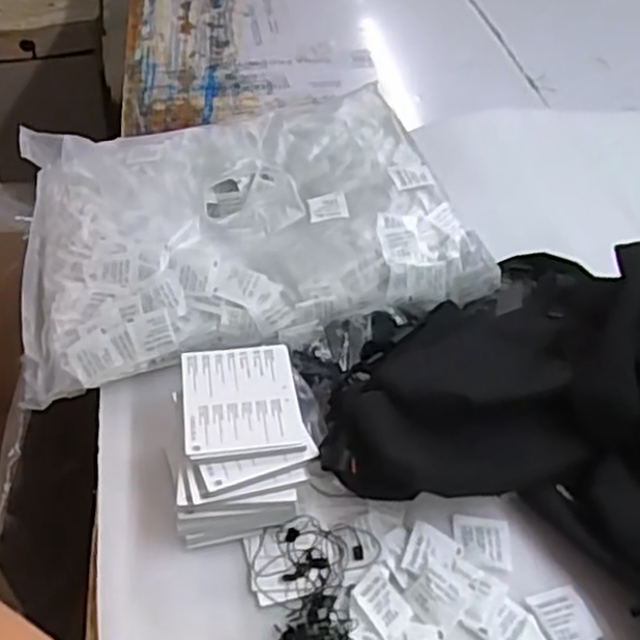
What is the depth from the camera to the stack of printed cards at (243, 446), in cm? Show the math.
Edge pixels: (240, 348), (240, 539)
Physical span parallel to the image plane ≈ 15.6 cm
Span in the image = 539 - 348 = 191 px
Focal length ≈ 740 px
Depth = focal length · physical span / span in the image = 740 · 15.6 / 191 = 60.4 cm
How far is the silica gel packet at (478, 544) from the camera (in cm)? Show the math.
Edge pixels: (454, 539), (511, 539)
Physical span parallel to the image plane ≈ 4.4 cm
Span in the image = 511 - 454 = 57 px
Depth = focal length · physical span / span in the image = 740 · 4.4 / 57 = 57.1 cm
